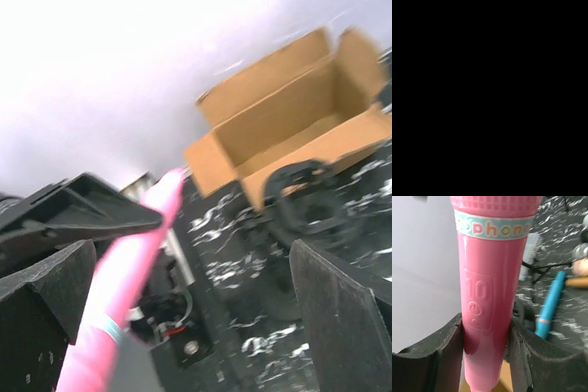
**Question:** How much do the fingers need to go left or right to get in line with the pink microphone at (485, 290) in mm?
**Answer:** right 1 mm

